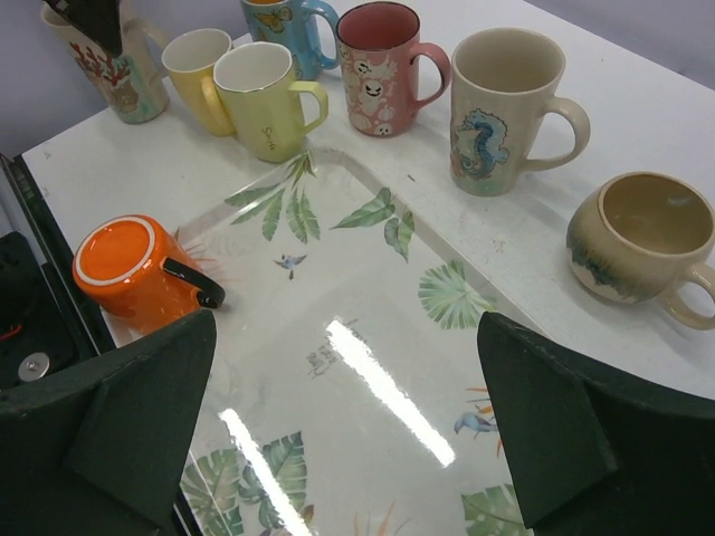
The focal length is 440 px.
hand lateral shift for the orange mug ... left: 18 cm
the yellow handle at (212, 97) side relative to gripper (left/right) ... left
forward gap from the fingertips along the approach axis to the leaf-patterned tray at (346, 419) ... 6 cm
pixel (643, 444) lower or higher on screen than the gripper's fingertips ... lower
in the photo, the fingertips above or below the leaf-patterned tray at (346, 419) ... above
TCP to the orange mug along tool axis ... 15 cm
